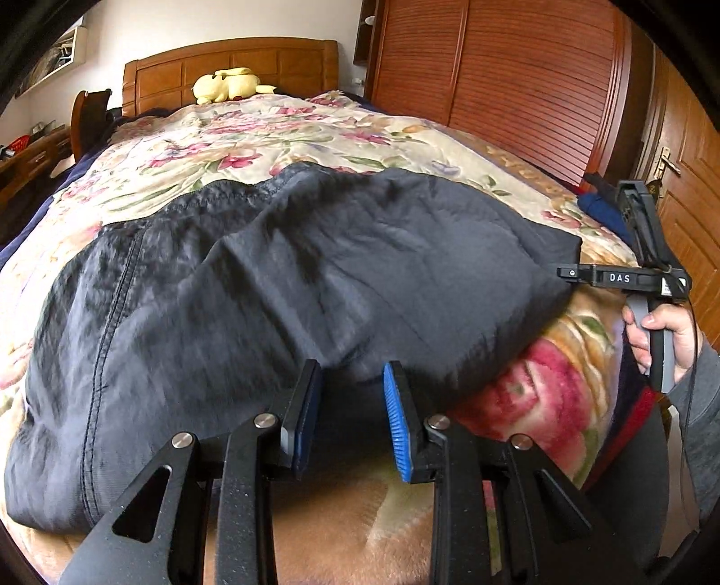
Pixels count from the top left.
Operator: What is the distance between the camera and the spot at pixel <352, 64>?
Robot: 147.0 centimetres
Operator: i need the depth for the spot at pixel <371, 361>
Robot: 12.9 centimetres
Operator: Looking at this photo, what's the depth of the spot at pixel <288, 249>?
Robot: 17.7 centimetres
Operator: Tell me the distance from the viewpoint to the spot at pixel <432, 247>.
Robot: 20.1 centimetres
